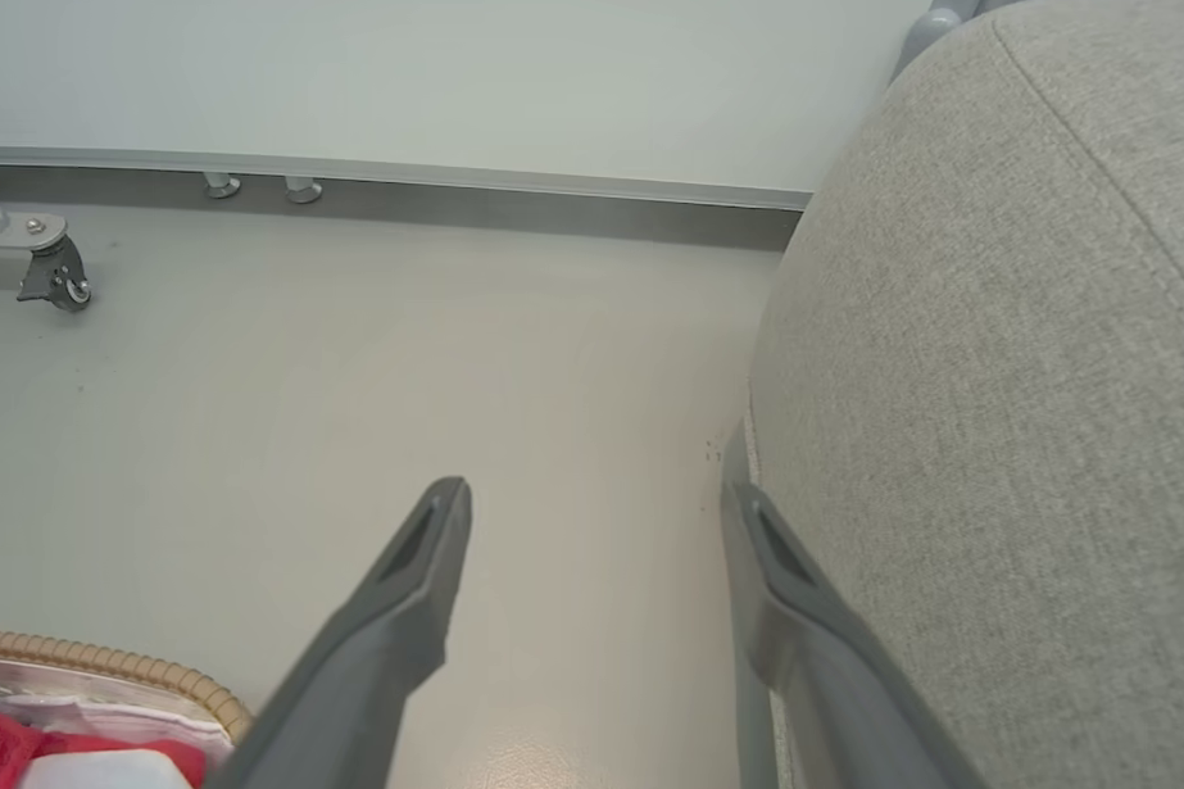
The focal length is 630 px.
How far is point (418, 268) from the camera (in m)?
0.625
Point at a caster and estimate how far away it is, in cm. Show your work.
Pixel: (54, 279)
Edges: (52, 305), (67, 236)
Span in the image = sqrt((67 - 52)^2 + (305 - 236)^2) = 71 px
Physical span ≈ 6.6 cm
Distance = focal length * physical span / span in the image = 630 * 6.6 / 71 = 58.6 cm
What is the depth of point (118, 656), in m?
0.266
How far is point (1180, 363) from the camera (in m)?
0.134
